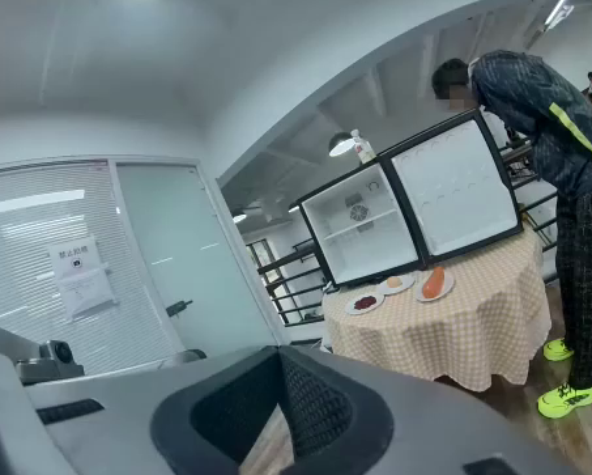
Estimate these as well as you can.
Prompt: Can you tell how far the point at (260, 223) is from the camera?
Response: Estimated at 4.628 m.

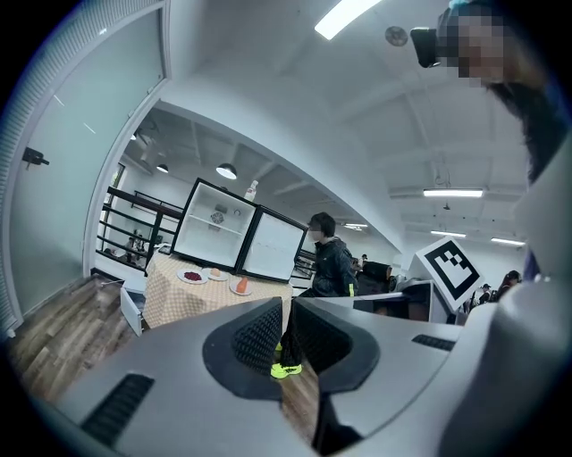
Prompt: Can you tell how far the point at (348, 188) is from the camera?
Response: Estimated at 2.487 m.

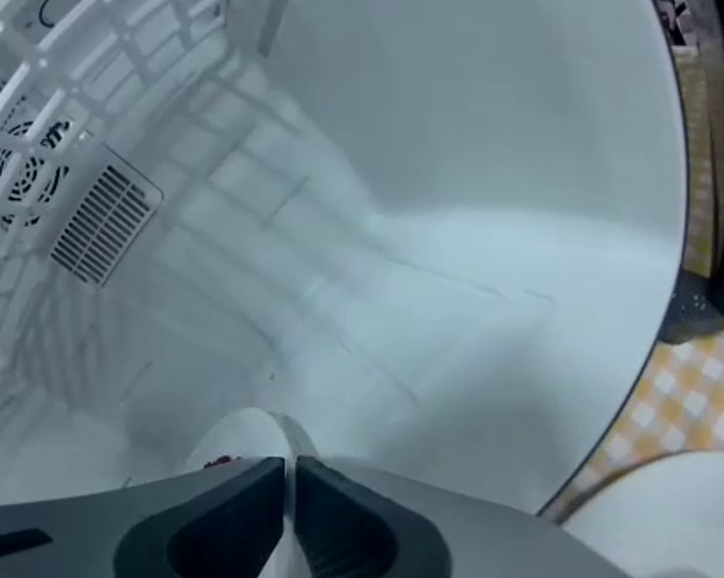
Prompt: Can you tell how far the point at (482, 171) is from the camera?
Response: Estimated at 0.139 m.

